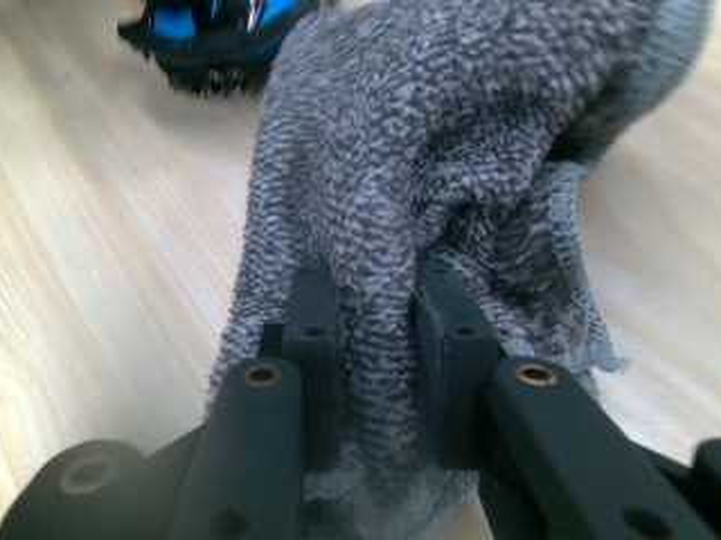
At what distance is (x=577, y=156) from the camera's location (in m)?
0.099

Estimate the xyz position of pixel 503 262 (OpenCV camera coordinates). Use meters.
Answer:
(0.027, -0.001, 0.095)

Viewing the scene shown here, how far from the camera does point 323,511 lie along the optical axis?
0.274ft

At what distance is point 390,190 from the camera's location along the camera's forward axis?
0.080 metres

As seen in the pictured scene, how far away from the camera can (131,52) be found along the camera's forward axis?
200mm

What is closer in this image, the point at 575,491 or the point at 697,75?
the point at 575,491

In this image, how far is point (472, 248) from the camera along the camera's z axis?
0.093m

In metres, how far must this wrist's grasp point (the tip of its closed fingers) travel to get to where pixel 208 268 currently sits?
0.065

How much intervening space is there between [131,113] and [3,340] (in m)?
0.096

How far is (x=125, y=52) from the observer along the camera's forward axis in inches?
7.88

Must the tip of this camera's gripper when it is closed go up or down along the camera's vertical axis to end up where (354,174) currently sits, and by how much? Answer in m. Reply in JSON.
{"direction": "up", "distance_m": 0.022}

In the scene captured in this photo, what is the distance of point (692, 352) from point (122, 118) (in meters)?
0.202

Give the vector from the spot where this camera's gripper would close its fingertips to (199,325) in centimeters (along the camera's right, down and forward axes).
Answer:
(-5.0, 1.1, 3.5)

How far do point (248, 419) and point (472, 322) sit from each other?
0.033 m

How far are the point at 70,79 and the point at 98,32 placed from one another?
2.7 centimetres

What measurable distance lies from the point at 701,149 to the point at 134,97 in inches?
7.72

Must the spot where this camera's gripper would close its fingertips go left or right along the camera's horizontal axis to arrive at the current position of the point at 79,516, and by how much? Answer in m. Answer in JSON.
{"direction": "left", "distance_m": 0.028}

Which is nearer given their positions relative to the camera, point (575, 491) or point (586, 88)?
point (575, 491)

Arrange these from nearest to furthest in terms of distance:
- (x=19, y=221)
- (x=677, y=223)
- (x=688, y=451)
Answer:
(x=688, y=451)
(x=677, y=223)
(x=19, y=221)

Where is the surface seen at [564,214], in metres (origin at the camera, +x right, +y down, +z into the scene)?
(0.037, -0.010, 0.091)

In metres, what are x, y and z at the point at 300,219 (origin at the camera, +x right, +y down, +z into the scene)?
(-0.011, -0.010, 0.093)

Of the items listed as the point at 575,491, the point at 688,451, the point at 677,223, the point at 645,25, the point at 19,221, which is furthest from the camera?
the point at 19,221

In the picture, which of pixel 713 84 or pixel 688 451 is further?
pixel 713 84

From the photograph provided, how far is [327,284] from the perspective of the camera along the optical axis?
0.080 meters

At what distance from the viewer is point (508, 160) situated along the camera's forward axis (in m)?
0.086

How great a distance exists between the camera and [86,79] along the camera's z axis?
0.648ft

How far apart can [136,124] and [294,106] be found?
0.114 meters
